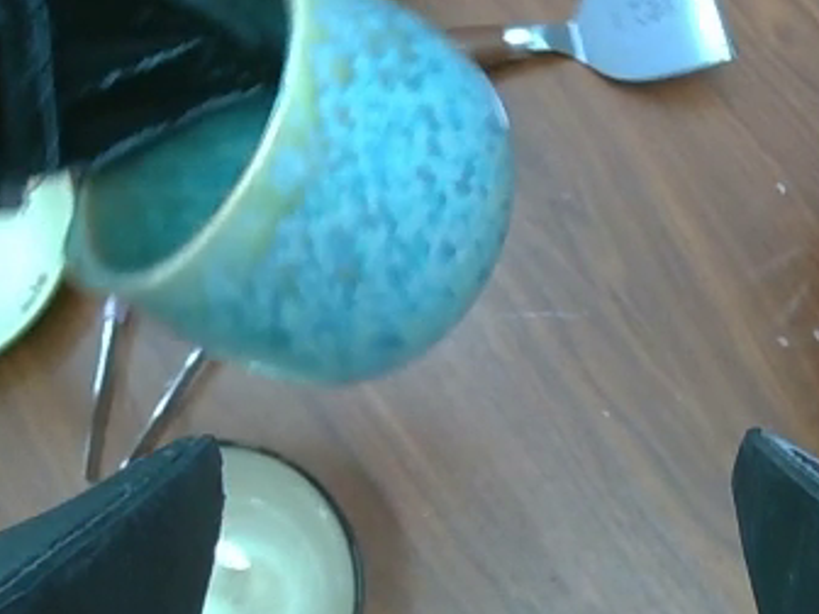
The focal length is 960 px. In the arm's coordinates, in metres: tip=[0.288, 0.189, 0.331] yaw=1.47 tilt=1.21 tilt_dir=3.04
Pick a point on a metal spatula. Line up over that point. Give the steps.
Metal spatula: at (647, 23)
Where the gripper would land: (481, 595)
Error right in the image ≈ 0.090 m
Error up in the image ≈ 0.298 m
Image right, in the arm's axes = (cos(yaw), sin(yaw)) = (cos(1.47), sin(1.47)) = (0.101, 0.995)
Image up, in the arm's axes = (-sin(yaw), cos(yaw)) = (-0.995, 0.101)
Move = error right × image right + error up × image up = 0.090 × (0.101, 0.995) + 0.298 × (-0.995, 0.101) = (-0.287, 0.120) m
New position = tip + move = (0.288, 0.189) + (-0.287, 0.120) = (0.001, 0.309) m
Distance to move = √((-0.287)² + 0.120²) = 0.311 m
Already lined up (within 0.02 m)? 0.311 ≥ 0.02, so no
